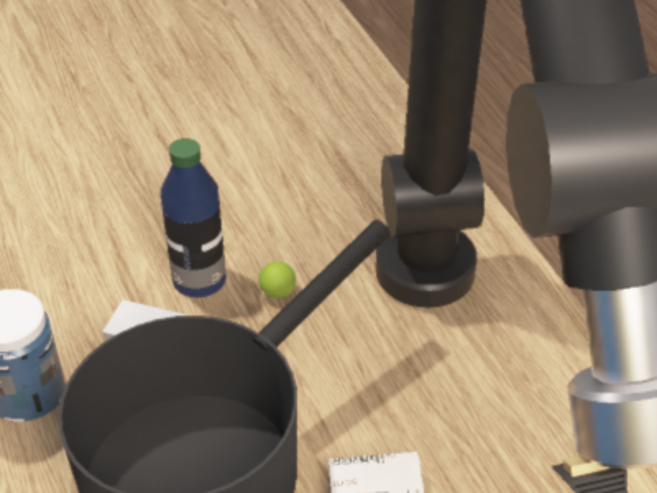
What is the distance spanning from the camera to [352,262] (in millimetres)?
1102

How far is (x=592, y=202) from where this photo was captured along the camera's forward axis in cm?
59.2

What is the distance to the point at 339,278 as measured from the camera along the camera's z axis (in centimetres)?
109.4

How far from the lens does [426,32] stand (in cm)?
101.5

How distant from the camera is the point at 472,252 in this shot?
1.249 meters

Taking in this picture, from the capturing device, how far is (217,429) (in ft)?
3.677

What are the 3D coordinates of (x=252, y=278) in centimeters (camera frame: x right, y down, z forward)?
(-8.2, 3.5, 127.1)

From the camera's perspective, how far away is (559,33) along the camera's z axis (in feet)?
2.044

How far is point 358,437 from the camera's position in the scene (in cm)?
111.6

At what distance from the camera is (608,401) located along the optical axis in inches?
24.28
